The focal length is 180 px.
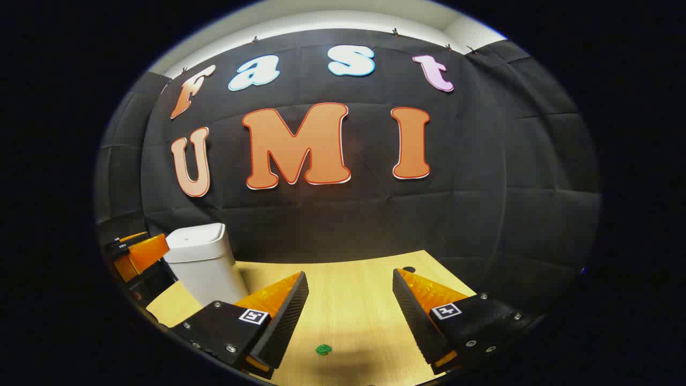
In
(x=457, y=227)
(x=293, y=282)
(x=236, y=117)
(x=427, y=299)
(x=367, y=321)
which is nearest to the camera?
(x=427, y=299)

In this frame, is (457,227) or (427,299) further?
(457,227)

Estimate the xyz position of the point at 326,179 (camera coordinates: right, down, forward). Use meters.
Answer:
(-0.057, -0.066, 0.563)

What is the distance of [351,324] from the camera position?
0.981 ft

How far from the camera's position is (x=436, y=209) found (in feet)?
2.082

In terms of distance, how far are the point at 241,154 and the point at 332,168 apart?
0.335 m

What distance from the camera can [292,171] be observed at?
1.785ft

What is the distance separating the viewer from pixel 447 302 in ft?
0.233

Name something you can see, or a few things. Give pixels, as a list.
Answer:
- small green crumpled scrap (323, 349)

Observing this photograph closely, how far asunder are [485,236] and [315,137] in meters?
0.971

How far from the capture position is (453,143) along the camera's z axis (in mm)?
581

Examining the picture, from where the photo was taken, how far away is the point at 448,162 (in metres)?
0.597

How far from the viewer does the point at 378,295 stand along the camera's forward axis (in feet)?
1.331

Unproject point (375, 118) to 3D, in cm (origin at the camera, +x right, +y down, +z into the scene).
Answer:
(11.1, -31.4, 53.9)

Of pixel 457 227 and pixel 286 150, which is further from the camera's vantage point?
pixel 457 227

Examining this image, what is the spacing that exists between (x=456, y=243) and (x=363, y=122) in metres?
0.746

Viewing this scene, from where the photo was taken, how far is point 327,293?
1.424 feet

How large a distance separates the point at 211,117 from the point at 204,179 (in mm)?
296
